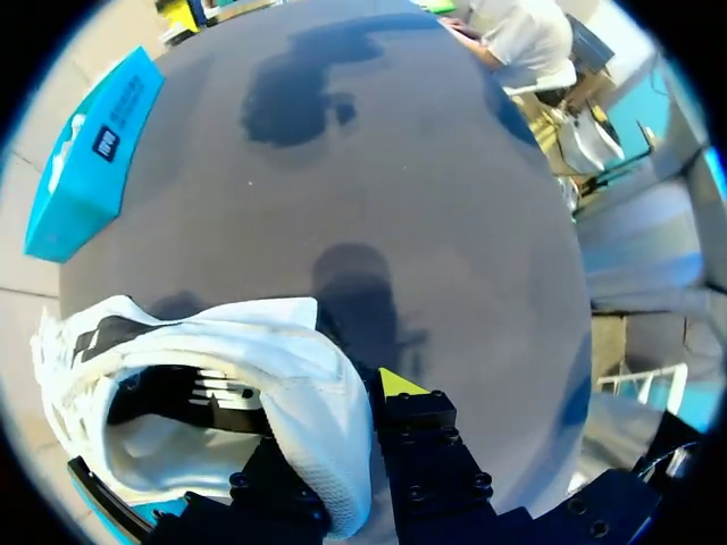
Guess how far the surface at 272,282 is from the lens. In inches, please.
around 8.3in

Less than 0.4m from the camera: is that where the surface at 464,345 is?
yes

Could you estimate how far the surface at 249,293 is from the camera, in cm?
around 20.8cm

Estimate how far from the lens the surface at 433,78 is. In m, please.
around 0.252m

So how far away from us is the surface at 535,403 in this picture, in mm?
around 205mm

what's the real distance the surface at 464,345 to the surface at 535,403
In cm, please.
around 14.2cm

